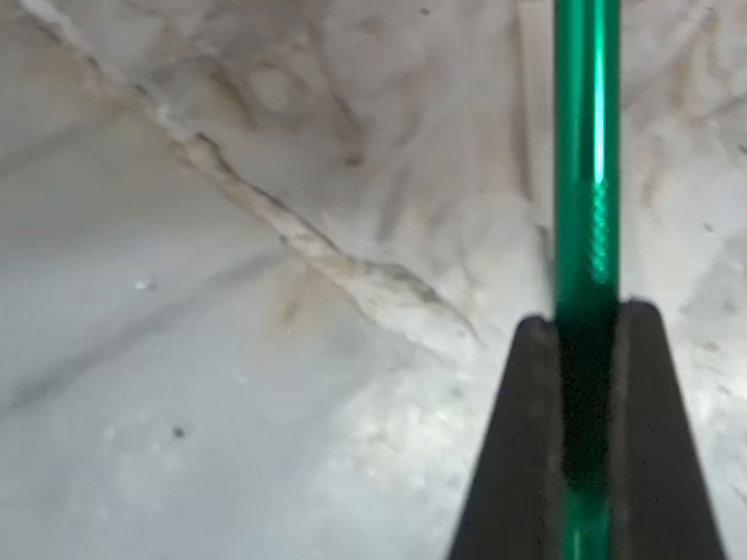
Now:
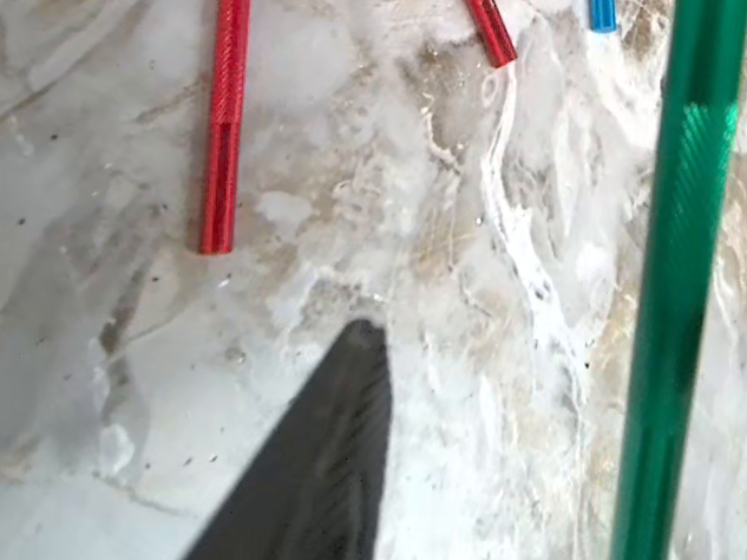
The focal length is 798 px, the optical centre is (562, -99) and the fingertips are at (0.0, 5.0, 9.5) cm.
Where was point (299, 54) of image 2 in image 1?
out of view
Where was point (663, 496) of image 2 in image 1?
out of view
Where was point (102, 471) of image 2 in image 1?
[739, 488]
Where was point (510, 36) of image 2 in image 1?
out of view
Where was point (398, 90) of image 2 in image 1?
out of view
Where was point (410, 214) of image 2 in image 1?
out of view
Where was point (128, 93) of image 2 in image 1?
out of view
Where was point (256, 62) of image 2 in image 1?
out of view
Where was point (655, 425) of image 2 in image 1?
out of view
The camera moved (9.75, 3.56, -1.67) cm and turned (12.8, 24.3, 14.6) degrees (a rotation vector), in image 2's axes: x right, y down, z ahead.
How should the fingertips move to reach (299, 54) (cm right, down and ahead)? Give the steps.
Same point in image 1: out of view, so can't triangulate
Depth ≈ 21.0 cm
Right of the camera ≈ -6.9 cm
Down from the camera ≈ 3.8 cm
From the fingertips = (right, down, depth) − fingertips = (-6.9, 3.8, 21.0) − (0.0, 5.0, 9.5) = (-6.9, -1.2, 11.5) cm
Between the fingers? no
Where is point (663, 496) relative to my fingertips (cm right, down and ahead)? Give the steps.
Same point in image 1: out of view, so can't triangulate
Depth ≈ 9.3 cm
Right of the camera ≈ 1.2 cm
Down from the camera ≈ 6.5 cm
From the fingertips = (right, down, depth) − fingertips = (1.2, 6.5, 9.3) − (0.0, 5.0, 9.5) = (1.2, 1.5, -0.2) cm
Between the fingers? maybe
